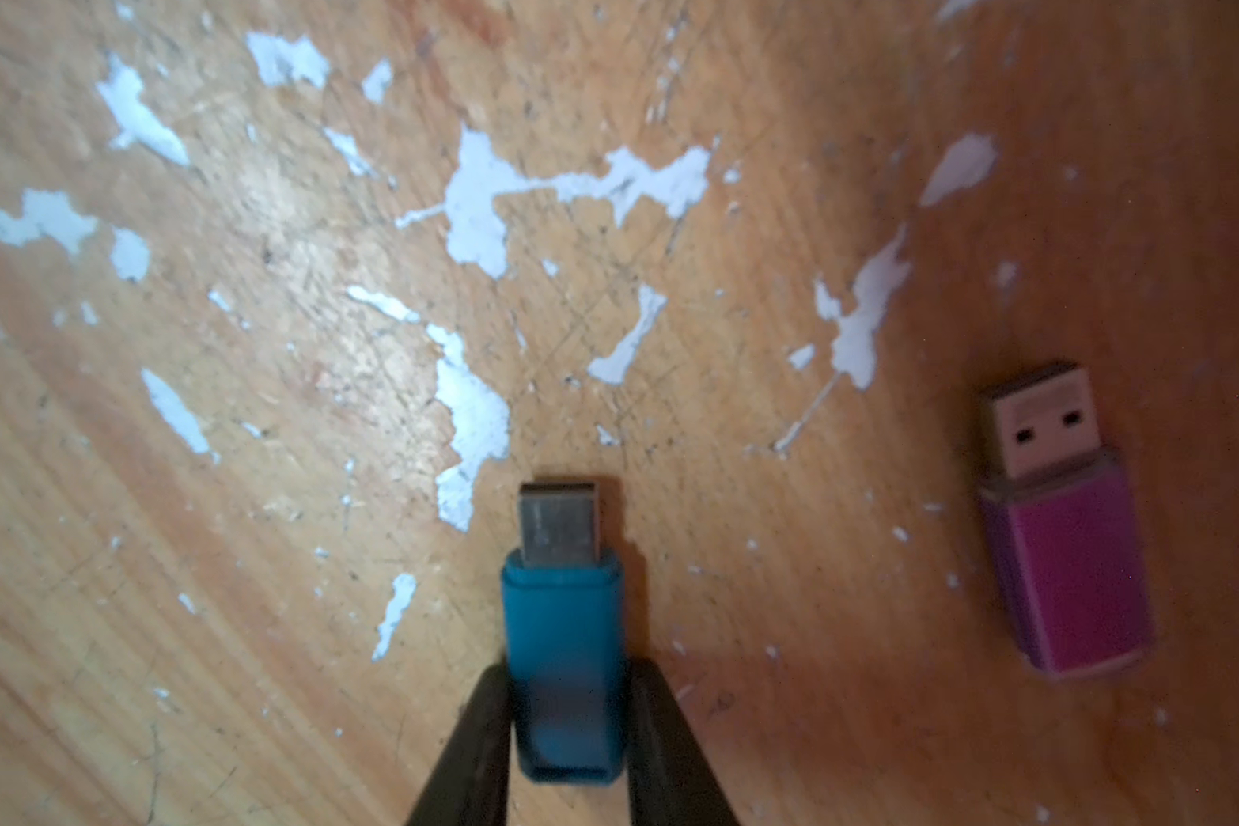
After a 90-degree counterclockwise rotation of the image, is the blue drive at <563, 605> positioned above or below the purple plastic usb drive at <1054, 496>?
below

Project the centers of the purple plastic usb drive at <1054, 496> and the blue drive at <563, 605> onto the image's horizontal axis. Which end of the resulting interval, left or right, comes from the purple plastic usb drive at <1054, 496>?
right

